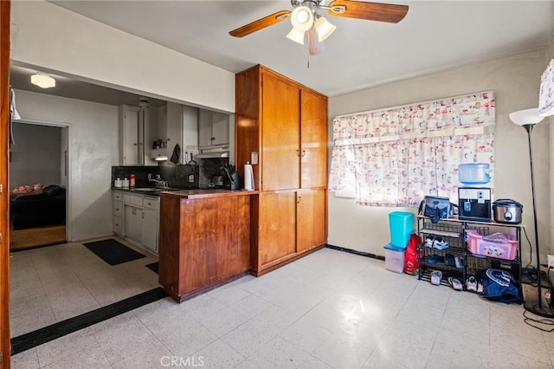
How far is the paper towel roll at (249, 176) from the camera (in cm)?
290.0
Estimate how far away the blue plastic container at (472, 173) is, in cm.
270.5
